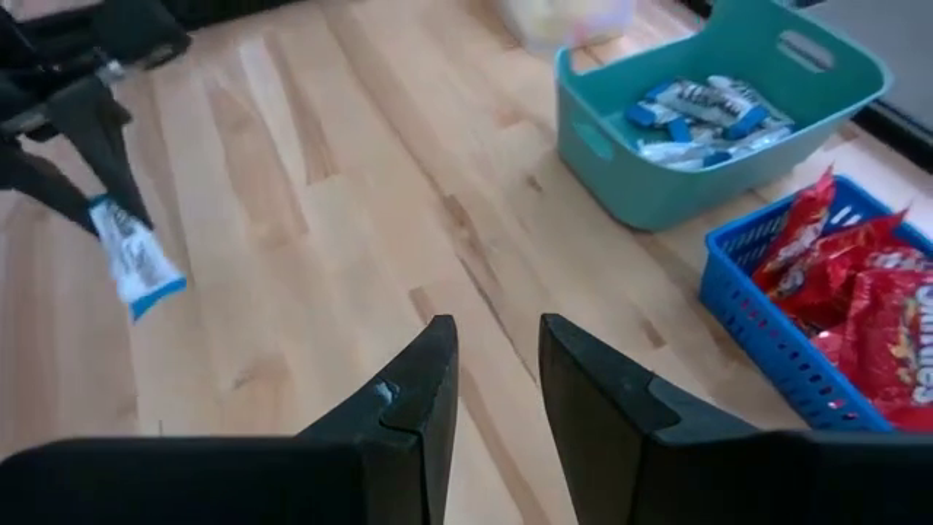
To line up with the blue basket at column 818, row 391, the gripper must shift right.
Measured at the fingertips, my distance to the shiny red candy packet at column 808, row 213 is 25.5 cm.
The gripper's vertical error to the blue basket at column 818, row 391, expressed in its own frame, is 9.1 cm down.
The side offset from the fingertips to the teal bin at column 760, row 44 works out to 22.9 cm to the right.
